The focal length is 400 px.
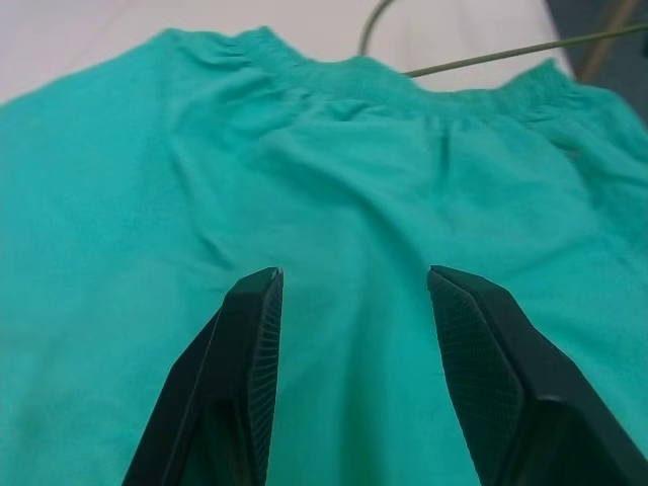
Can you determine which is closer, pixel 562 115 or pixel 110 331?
pixel 110 331

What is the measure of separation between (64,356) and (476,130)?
9.39 inches

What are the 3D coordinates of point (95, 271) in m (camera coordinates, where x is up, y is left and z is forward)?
(-0.013, 0.109, 0.189)

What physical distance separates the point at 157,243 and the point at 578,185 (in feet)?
0.725

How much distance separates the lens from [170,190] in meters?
0.214

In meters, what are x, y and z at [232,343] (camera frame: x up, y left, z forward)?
(-0.017, 0.016, 0.068)

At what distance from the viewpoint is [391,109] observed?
0.243m

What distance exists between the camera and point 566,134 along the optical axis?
22.7cm

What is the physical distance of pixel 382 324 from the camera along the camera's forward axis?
173 millimetres

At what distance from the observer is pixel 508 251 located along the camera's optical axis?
7.40 inches

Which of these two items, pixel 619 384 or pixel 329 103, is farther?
pixel 329 103

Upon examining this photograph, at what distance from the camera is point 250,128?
23.3 centimetres

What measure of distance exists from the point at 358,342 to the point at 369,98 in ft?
0.513

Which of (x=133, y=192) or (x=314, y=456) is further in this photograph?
(x=133, y=192)

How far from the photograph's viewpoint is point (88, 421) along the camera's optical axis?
151 mm

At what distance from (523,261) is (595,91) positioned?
13.7 centimetres

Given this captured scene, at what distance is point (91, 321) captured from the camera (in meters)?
0.174

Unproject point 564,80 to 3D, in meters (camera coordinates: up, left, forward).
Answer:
(0.103, -0.150, 0.245)

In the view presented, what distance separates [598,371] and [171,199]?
0.704 ft

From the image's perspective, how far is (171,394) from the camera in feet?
0.208
